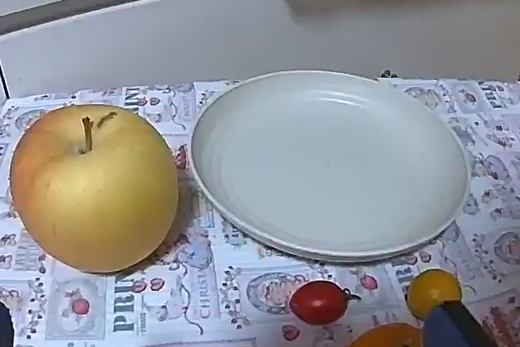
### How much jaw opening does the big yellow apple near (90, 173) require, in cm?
Probably around 8.7 centimetres.

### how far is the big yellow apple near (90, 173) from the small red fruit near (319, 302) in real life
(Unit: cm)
13.3 centimetres or so.

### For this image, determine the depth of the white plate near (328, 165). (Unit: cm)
33.6 centimetres from the camera.

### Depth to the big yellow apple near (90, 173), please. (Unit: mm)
The camera is 226 millimetres from the big yellow apple near (90, 173).

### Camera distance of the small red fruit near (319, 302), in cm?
Depth: 24.1 centimetres.

